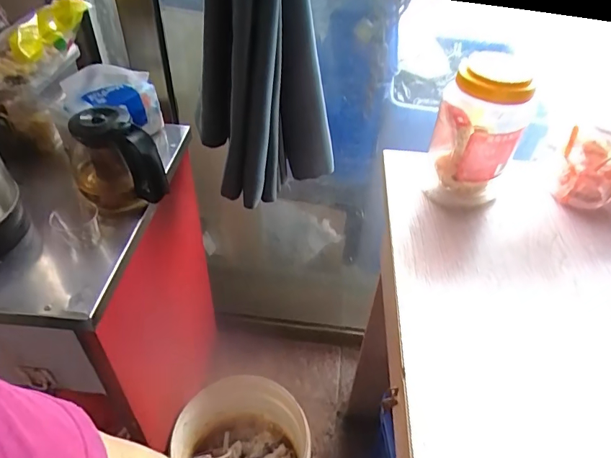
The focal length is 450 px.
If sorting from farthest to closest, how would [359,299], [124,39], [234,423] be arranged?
[359,299]
[234,423]
[124,39]

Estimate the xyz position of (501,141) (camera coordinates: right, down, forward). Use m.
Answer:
(0.224, -0.100, 0.514)

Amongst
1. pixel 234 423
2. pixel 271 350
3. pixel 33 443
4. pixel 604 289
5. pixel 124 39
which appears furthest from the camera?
pixel 271 350

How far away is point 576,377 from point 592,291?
0.118 metres

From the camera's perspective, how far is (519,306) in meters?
0.476

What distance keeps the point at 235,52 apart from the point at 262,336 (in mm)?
961

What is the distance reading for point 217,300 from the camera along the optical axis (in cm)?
160.2

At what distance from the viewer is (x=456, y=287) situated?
0.492 metres

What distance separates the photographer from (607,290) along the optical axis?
0.491m

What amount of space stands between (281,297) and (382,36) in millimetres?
955

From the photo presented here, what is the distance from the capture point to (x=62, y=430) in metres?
0.278

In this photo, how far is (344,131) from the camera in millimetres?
1012

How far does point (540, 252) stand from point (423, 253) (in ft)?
0.463

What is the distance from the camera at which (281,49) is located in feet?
1.792

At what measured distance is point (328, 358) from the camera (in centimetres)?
128.5

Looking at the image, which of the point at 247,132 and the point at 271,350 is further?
the point at 271,350

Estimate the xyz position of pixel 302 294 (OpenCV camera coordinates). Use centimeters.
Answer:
(-0.9, 22.5, 153.1)

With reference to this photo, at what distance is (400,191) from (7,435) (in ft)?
1.527

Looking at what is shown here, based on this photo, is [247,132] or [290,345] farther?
[290,345]

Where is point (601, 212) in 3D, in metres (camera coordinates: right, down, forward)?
(0.392, -0.021, 0.594)

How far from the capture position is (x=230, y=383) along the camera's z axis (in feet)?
2.951

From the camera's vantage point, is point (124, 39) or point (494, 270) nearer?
point (494, 270)

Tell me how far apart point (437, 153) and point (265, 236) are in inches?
33.87
